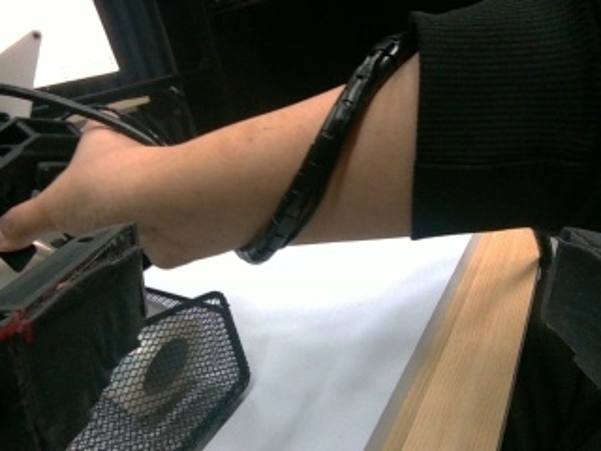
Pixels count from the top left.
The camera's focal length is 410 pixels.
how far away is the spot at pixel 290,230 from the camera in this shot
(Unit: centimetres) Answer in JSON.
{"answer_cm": 17.3}
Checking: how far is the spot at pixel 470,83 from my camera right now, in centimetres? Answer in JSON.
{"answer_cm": 15.7}
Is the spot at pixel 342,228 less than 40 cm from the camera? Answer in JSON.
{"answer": true}
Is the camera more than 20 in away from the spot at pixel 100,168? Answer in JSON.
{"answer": false}
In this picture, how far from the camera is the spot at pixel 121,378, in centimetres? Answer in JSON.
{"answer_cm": 18.5}
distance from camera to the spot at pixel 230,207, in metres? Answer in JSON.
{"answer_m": 0.179}
